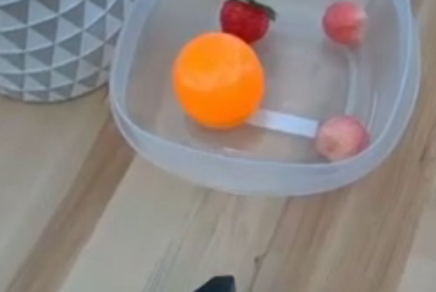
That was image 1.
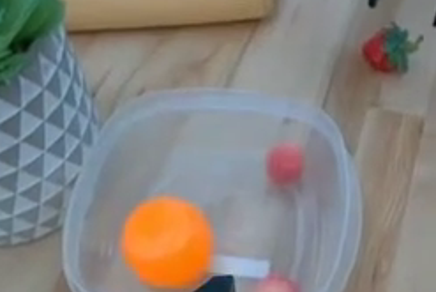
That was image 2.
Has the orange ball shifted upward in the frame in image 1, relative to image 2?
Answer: yes
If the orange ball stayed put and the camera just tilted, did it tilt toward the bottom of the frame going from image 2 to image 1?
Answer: yes
